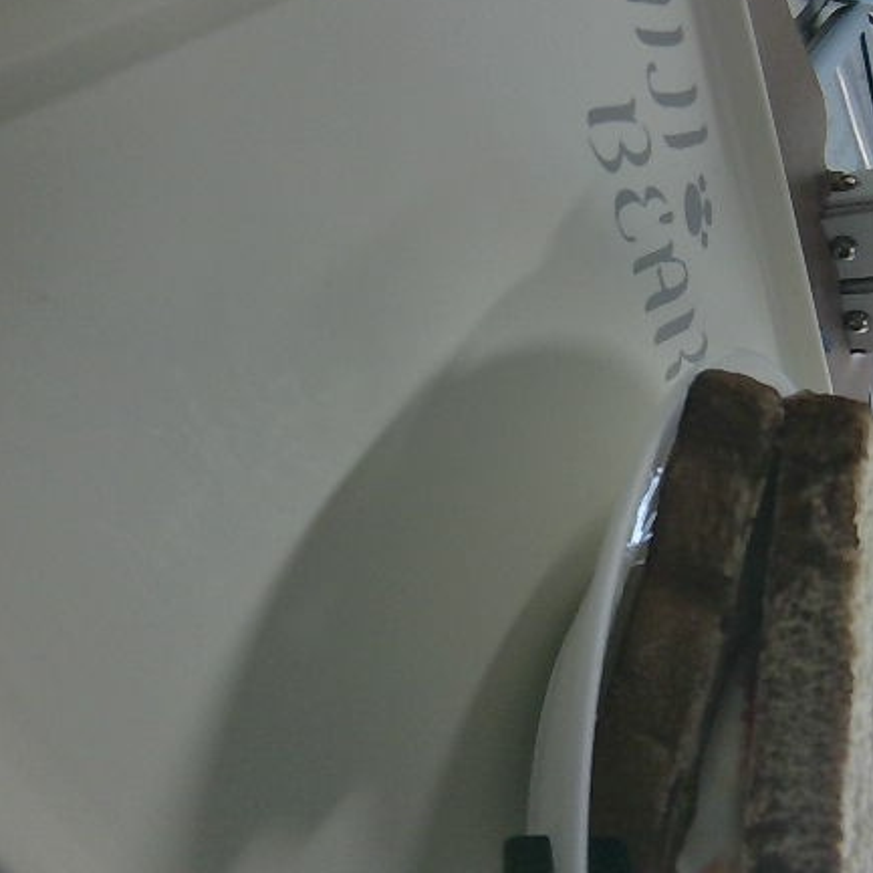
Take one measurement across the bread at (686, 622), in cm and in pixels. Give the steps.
Physical span ≈ 1.8 cm
Edge pixels: (631, 607), (734, 636)
Span in the image = √((734 - 631)² + (636 - 607)²) = 107 px
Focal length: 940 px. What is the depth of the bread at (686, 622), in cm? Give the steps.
Distance from the camera = focal length × physical span / span in the image = 940 × 1.8 / 107 = 15.8 cm
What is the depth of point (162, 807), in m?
0.12
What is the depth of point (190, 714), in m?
0.13
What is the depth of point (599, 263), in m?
0.22
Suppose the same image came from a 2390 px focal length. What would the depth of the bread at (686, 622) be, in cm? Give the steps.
Distance from the camera = focal length × physical span / span in the image = 2390 × 1.8 / 107 = 40.2 cm
